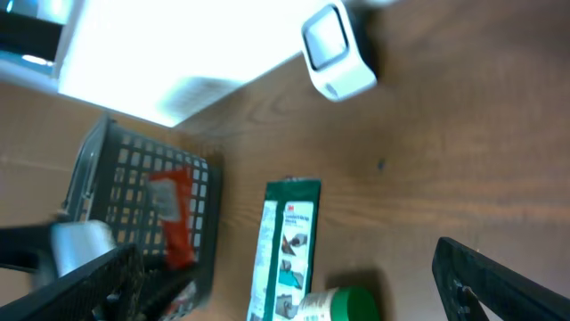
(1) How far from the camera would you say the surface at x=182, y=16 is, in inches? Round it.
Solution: Around 21 inches
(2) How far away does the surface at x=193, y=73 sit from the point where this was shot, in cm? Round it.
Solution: Around 73 centimetres
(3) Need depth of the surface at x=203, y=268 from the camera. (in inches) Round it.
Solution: Around 25 inches
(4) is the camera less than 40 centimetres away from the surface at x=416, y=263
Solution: Yes
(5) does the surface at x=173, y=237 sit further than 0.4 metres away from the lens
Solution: No
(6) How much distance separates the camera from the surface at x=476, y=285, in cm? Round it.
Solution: Around 7 centimetres
